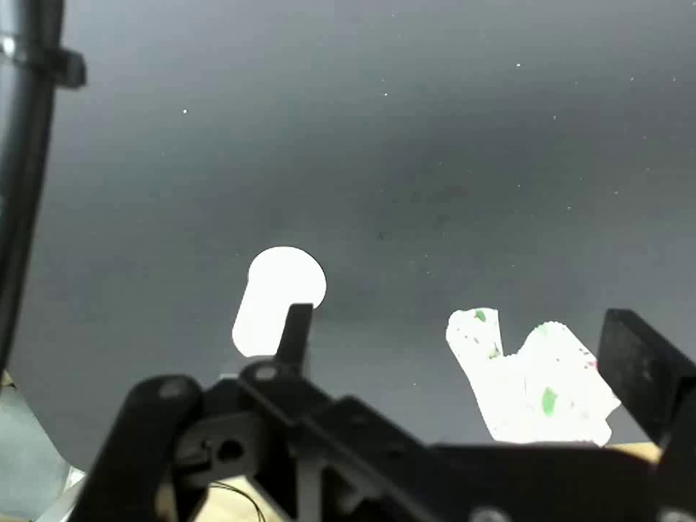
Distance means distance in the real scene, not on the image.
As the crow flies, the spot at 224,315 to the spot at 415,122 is 0.323 m.
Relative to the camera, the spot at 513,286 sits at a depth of 0.584 m.
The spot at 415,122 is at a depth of 0.511 m.
